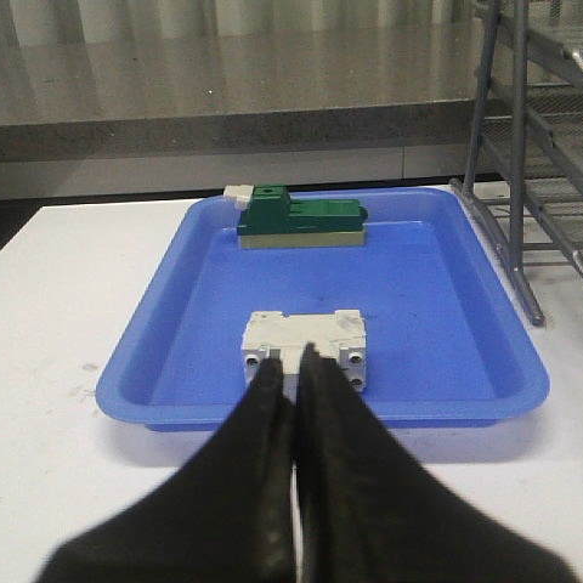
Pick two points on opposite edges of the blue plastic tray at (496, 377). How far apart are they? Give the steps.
Actual size ≈ 25.8 cm
Opposite edges: (135, 312), (512, 305)
Size in pixels = √((512 - 135)² + (312 - 305)²) = 377 px
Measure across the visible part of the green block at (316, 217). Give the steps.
Actual size ≈ 11.8 cm
Opposite edges: (241, 217), (367, 217)
Size in pixels = 367 - 241 = 126 px
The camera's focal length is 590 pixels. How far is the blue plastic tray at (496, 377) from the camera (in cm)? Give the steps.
Depth = focal length · actual size / size in pixels = 590 · 25.8 / 377 = 40.4 cm
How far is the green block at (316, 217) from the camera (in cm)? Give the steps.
Depth = focal length · actual size / size in pixels = 590 · 11.8 / 126 = 55.3 cm
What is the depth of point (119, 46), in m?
1.111
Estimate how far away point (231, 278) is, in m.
0.511
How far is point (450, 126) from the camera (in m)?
0.651
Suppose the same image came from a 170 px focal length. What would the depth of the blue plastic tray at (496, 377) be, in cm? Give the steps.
Depth = focal length · actual size / size in pixels = 170 · 25.8 / 377 = 11.6 cm
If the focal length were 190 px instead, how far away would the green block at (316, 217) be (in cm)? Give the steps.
Depth = focal length · actual size / size in pixels = 190 · 11.8 / 126 = 17.8 cm
